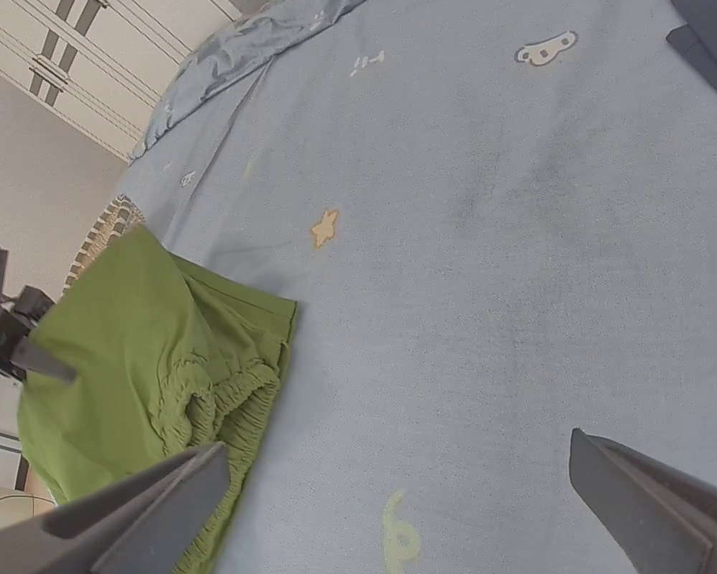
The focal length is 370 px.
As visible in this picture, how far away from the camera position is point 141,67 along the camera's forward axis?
144.1cm

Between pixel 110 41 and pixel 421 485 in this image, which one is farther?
pixel 110 41

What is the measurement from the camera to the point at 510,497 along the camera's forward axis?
149 millimetres

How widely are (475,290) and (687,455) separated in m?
0.133

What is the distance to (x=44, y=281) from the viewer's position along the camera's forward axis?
257.6 cm

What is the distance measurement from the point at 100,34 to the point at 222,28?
0.676m

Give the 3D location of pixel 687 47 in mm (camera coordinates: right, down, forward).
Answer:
(218, -158, 162)

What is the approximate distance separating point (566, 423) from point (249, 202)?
1.277 ft

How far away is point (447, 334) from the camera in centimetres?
20.4

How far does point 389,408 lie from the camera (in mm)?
207

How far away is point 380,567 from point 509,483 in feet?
0.273

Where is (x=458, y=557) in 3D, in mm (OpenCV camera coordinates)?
(45, 128, 150)

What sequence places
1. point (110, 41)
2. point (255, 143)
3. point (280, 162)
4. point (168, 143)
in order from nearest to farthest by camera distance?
point (280, 162) < point (255, 143) < point (168, 143) < point (110, 41)

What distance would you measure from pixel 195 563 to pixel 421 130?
37.4 centimetres

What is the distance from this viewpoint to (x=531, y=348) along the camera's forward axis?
0.172 meters

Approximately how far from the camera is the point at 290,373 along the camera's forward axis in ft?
0.878

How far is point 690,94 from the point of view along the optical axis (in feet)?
0.515

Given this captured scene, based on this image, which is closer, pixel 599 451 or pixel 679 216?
pixel 599 451

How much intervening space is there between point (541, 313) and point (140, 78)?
6.645 feet

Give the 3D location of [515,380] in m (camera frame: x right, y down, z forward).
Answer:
(0.076, 0.046, 0.170)

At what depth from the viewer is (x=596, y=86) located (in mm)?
202

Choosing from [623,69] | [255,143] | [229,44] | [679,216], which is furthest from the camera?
[229,44]

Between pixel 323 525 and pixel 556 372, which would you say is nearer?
pixel 556 372
